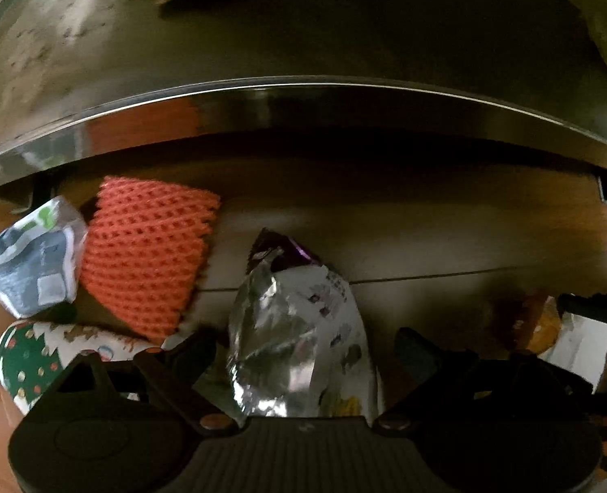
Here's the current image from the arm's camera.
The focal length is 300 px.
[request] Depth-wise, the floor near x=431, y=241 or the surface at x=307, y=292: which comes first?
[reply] surface at x=307, y=292
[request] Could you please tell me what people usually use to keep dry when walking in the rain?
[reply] An umbrella or raincoat
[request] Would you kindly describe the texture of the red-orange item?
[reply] A mesh or net-like texture
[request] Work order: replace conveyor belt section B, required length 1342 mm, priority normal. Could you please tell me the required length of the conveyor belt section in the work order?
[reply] 1342 mm
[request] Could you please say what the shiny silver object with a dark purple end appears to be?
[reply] A crumpled foil wrapper
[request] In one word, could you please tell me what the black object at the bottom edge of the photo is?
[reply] Gripper
